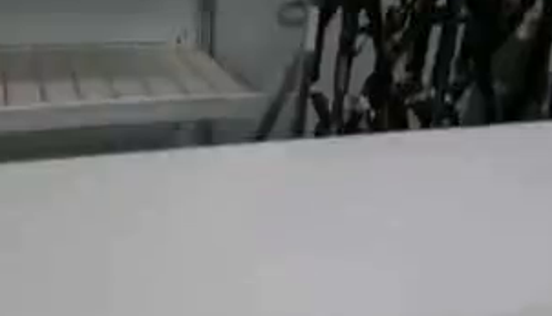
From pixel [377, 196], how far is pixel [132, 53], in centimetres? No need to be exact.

80

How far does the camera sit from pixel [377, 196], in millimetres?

578

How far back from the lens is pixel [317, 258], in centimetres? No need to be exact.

46

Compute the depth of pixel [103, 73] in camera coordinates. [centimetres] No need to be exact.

110

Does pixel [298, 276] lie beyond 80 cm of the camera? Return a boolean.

False

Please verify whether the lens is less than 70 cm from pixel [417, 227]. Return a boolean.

True

